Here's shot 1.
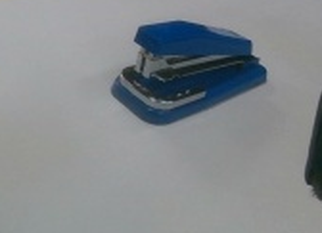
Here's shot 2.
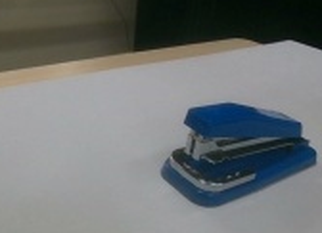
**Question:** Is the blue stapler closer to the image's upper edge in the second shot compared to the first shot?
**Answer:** No.

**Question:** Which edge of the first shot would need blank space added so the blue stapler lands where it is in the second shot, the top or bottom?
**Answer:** Top.

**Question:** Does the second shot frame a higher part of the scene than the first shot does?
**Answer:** Yes.

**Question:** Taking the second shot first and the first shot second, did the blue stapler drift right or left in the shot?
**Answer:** Left.

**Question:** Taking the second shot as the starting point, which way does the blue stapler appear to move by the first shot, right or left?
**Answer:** Left.

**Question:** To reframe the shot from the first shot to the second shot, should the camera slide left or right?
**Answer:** Left.

